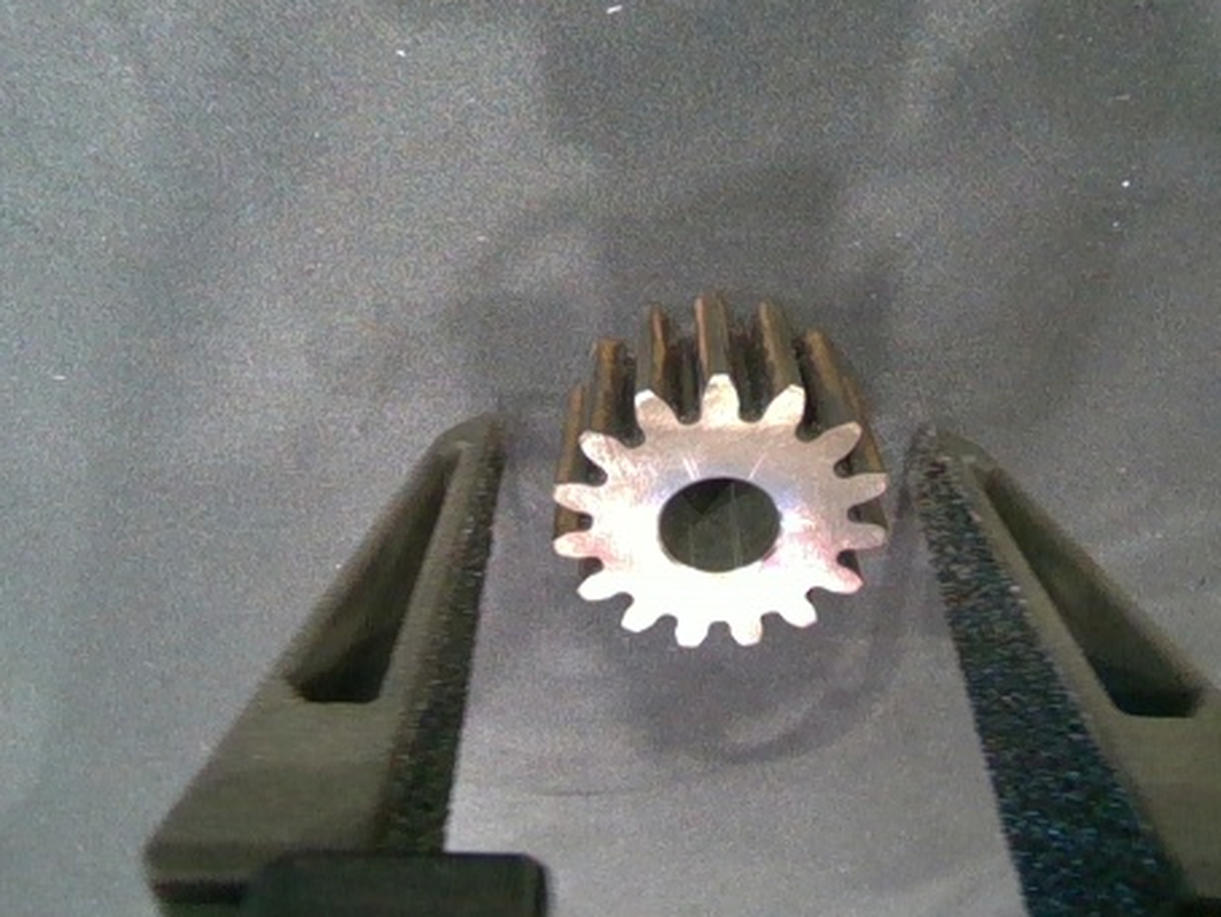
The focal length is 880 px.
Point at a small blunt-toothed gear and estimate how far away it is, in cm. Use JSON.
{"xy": [722, 471], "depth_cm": 10.2}
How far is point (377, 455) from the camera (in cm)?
13.1
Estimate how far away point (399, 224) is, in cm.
11.1
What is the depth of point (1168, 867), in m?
0.065
